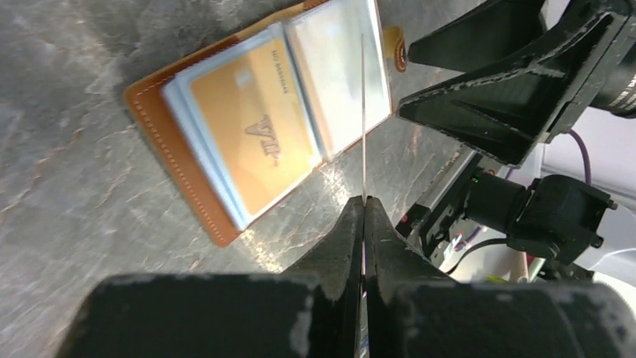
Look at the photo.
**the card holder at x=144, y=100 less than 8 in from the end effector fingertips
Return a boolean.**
True

